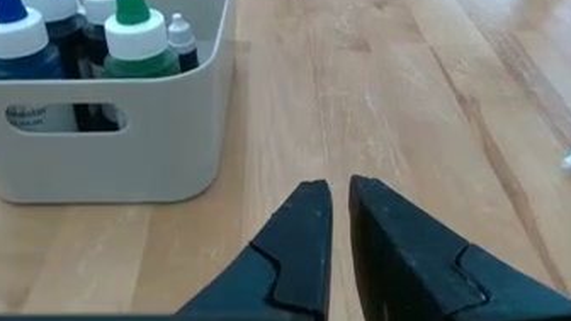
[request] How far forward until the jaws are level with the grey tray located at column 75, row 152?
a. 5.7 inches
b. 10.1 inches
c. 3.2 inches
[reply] a.
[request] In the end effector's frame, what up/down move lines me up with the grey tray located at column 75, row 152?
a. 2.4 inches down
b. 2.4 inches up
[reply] a.
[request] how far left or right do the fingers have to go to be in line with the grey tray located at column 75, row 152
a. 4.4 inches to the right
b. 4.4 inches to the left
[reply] b.
